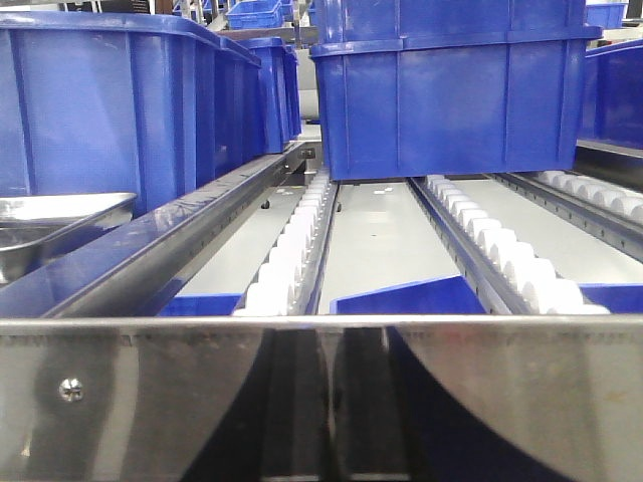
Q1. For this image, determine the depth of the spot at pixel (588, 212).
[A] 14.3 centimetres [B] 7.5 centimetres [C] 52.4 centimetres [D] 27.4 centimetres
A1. C

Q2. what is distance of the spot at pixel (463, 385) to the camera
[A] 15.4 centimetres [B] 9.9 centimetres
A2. A

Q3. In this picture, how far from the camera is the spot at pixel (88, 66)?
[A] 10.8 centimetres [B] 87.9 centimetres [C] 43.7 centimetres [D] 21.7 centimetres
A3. C

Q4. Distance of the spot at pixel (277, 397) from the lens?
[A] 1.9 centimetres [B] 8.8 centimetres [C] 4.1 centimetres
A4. B

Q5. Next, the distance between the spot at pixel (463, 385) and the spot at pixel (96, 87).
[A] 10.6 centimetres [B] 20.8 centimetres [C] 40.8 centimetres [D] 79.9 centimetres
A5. C

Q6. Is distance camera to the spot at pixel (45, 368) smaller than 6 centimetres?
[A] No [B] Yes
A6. A

